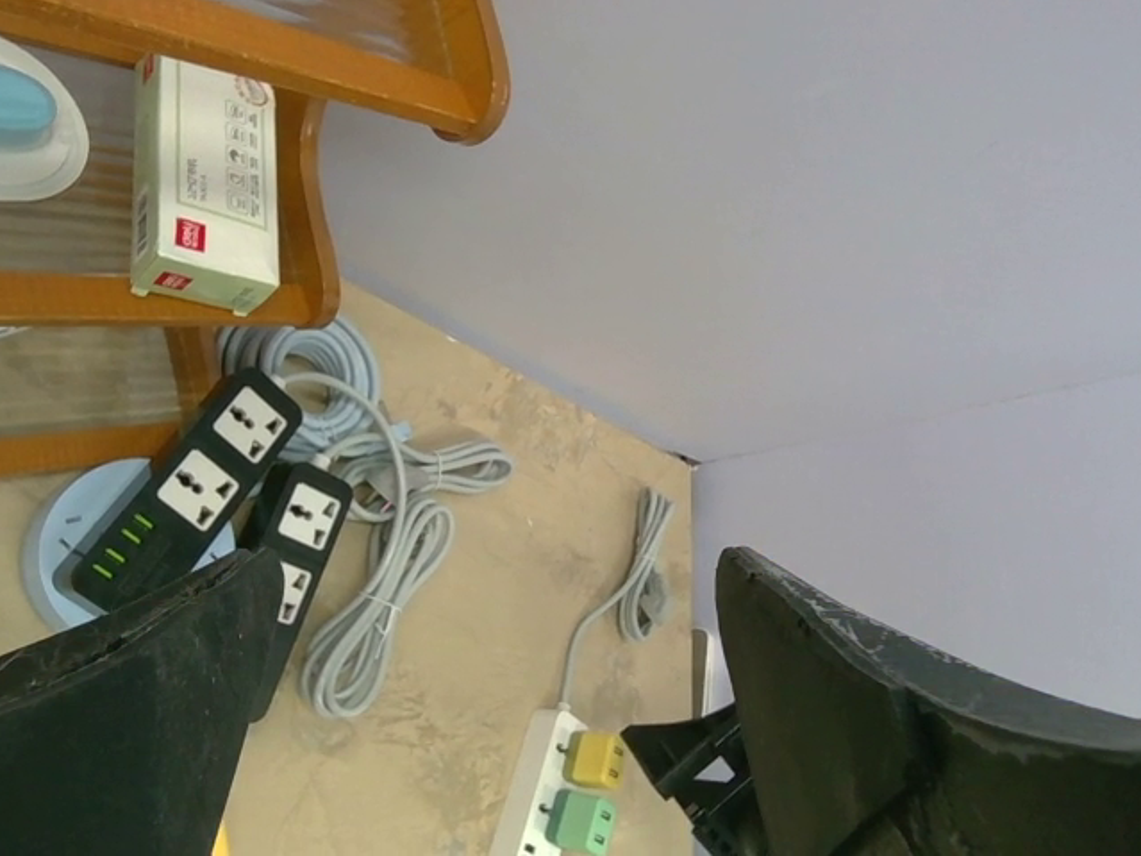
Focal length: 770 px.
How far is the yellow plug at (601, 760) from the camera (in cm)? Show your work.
Physical span ≈ 4.8 cm
Edges: (568, 755), (624, 764)
Span in pixels = √((624 − 568)² + (764 − 755)²) = 57 px
Distance from the camera = focal length × physical span / span in pixels = 770 × 4.8 / 57 = 64.8 cm
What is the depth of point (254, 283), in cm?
34.2
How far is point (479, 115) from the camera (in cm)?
31.0
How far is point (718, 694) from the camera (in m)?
0.900
